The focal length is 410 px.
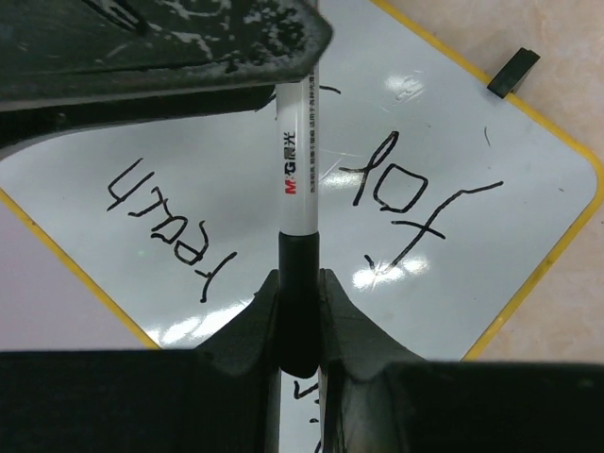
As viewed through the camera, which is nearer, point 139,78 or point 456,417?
point 456,417

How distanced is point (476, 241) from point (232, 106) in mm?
185

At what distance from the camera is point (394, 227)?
10.19 inches

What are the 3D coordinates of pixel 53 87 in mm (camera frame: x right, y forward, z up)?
(-43, 69, 24)

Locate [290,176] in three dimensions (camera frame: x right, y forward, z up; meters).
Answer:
(-0.003, 0.099, 0.012)

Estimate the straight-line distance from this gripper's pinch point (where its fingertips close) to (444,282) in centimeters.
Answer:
13.6

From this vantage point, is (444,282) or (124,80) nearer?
(124,80)

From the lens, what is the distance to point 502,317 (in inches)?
9.67

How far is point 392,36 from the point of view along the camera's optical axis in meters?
0.278

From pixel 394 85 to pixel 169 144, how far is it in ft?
0.516

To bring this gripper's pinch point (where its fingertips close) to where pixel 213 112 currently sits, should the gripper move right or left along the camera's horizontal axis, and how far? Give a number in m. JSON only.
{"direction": "left", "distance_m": 0.029}

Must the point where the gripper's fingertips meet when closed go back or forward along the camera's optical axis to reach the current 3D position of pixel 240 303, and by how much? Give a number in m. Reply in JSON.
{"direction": "forward", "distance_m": 0.110}

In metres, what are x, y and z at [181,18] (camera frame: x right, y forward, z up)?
(-0.022, 0.075, 0.038)

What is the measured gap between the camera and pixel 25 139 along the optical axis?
4.68 inches

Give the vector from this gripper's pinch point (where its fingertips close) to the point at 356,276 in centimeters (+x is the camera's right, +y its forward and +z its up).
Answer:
(3.4, 10.7, -1.2)

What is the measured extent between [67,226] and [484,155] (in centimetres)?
28.1

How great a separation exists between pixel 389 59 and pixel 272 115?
3.46 inches

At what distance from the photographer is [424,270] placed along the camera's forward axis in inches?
9.98

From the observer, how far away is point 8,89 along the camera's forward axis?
0.067 m

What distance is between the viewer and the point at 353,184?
0.869ft

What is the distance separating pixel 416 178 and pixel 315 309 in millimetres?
176

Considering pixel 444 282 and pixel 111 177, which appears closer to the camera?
pixel 444 282

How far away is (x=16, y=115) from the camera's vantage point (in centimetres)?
11.6

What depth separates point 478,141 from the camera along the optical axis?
0.262 m

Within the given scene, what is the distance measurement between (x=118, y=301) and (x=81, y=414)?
25.9 cm

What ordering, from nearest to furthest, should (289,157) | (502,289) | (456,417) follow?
(456,417) < (289,157) < (502,289)

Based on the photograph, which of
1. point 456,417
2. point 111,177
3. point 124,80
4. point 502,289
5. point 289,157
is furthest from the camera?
point 111,177
